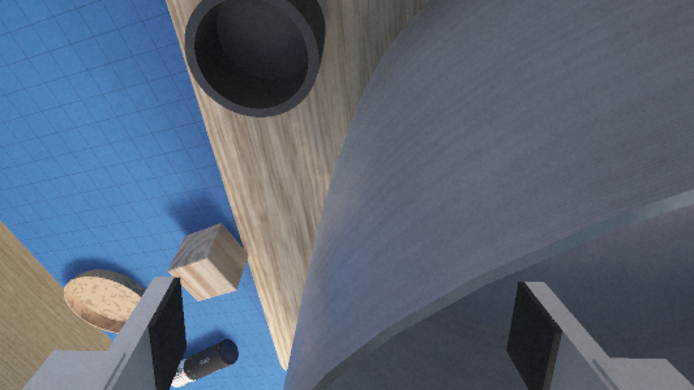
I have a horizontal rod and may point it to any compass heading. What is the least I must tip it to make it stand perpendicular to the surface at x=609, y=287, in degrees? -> Around 90°
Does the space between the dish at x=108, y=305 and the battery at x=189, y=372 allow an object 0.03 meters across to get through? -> Yes
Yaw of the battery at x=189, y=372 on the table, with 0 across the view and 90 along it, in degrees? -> Around 40°
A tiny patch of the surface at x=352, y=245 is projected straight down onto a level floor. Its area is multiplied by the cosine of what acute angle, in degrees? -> Around 89°
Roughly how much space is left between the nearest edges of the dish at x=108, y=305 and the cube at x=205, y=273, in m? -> Around 0.06 meters
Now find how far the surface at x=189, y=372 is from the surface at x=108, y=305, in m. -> Around 0.08 meters
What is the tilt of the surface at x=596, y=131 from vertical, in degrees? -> Around 0°
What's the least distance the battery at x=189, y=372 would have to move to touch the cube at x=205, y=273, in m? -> Around 0.08 meters
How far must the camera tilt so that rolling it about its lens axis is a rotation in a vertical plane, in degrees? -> Around 51°
